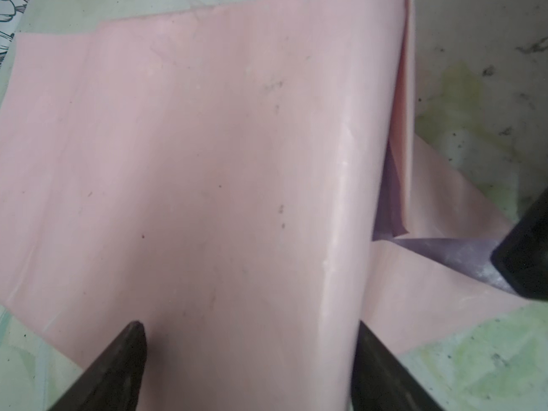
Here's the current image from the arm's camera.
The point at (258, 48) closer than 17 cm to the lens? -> Yes.
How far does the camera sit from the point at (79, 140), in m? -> It's 0.121 m away.
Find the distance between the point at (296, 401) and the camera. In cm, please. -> Somewhere near 7.4 cm.
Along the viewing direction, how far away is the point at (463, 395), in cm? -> 13.4 cm from the camera.
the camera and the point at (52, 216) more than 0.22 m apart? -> No.
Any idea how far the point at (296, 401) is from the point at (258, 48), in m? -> Straight line: 0.091 m.
